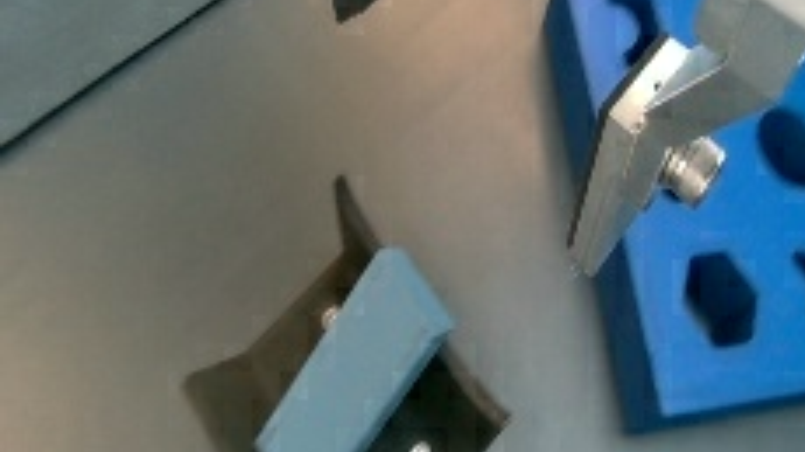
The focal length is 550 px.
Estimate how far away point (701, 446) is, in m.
0.317
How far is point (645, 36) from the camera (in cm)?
37.1
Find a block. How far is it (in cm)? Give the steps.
Position in the image: (390, 324)
Edge pixels: (310, 359), (389, 411)
Apparent size = √((389 − 310)² + (411 − 359)²) = 95 px
Real size ≈ 4.4 cm
Distance = focal length × real size ÷ apparent size = 550 × 4.4 ÷ 95 = 25.5 cm
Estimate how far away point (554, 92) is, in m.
0.393
